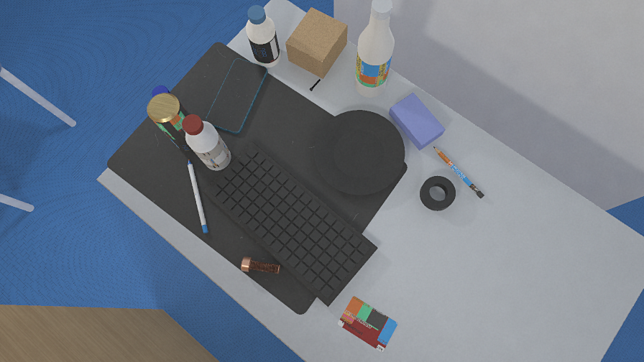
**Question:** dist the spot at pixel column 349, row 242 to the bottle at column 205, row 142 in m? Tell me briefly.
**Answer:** Estimated: 0.29 m.

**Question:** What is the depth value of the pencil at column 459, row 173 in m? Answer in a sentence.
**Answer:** It's 0.79 m away.

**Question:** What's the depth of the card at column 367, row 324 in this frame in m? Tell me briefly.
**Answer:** 0.73 m or so.

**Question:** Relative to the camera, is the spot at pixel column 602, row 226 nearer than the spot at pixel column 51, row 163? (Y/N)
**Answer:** Y

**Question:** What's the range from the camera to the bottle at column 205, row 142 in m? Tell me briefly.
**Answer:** Depth: 0.71 m.

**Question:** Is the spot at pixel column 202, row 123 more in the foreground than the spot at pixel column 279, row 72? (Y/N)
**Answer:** Y

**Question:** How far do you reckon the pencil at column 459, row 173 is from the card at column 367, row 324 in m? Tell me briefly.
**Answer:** Somewhere around 0.31 m.

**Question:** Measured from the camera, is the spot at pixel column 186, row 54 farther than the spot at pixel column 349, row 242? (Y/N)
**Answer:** Y

